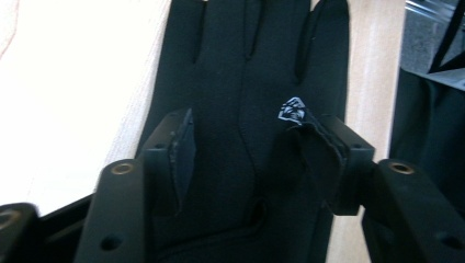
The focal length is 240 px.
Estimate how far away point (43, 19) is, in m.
0.133
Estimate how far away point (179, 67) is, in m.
0.114
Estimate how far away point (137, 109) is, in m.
0.131
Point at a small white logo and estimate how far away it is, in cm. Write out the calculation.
Location: (293, 109)
Opposite edges: (290, 119), (297, 97)
Apparent span = sqrt((297 - 290)**2 + (119 - 97)**2) = 23 px
True span ~ 1.2 cm
Distance from the camera = focal length * true span / apparent span = 240 * 1.2 / 23 = 12.5 cm
